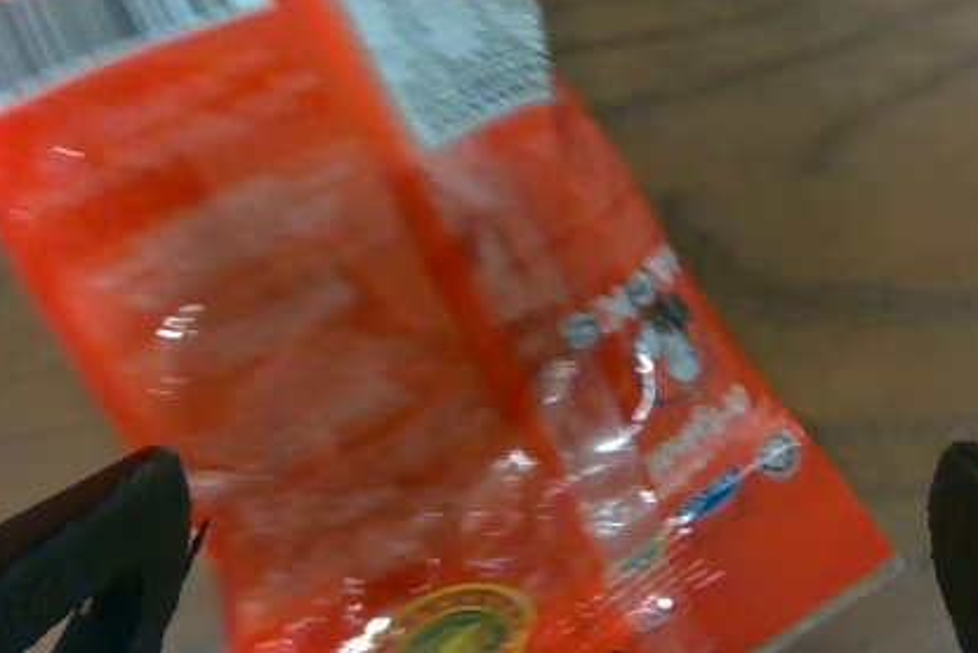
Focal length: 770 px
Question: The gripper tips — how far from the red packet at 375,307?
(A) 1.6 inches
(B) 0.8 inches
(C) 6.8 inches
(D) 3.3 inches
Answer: A

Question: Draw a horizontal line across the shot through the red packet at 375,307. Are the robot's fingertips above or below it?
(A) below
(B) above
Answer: A

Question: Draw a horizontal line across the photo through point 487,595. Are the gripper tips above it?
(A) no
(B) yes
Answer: B

